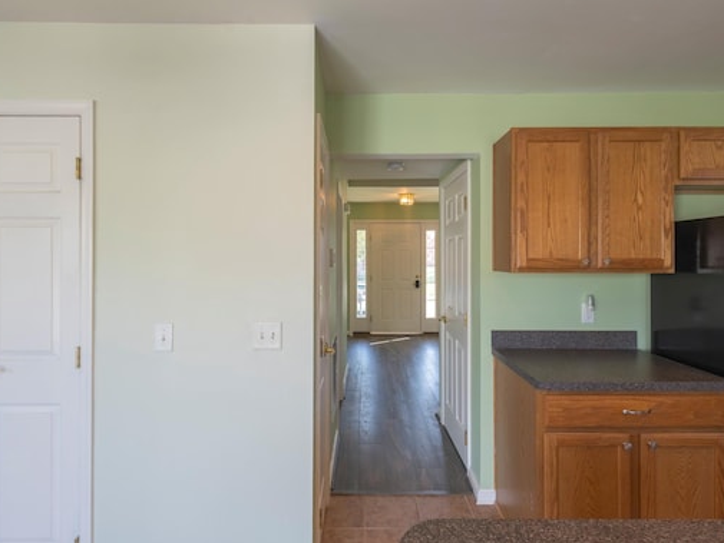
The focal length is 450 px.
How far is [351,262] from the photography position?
8334 mm

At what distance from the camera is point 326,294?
2489mm

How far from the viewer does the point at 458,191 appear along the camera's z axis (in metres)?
3.12

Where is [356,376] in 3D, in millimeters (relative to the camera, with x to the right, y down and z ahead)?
(-76, 1300, 5641)

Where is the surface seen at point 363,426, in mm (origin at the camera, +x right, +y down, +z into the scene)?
(9, 1342, 3942)

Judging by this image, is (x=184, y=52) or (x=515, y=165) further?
(x=515, y=165)

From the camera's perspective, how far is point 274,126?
1865mm

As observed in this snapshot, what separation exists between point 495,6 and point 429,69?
0.59 m

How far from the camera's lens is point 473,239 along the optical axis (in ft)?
9.10

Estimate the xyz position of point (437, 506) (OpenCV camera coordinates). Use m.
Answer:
(0.44, 1.36, 2.65)

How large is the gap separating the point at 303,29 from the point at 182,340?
1380mm

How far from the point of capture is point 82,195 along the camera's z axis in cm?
183

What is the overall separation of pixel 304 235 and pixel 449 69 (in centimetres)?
120

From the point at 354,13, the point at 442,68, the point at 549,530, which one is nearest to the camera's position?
the point at 549,530

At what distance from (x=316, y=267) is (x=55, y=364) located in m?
1.15

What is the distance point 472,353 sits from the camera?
110 inches

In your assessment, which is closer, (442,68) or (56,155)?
(56,155)

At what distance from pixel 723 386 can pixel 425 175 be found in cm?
259

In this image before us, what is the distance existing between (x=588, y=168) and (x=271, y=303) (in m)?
1.70

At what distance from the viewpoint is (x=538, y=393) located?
198cm

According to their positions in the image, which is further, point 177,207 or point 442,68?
point 442,68

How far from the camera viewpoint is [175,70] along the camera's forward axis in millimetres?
1857

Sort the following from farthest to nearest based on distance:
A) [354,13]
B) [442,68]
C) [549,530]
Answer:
[442,68], [354,13], [549,530]
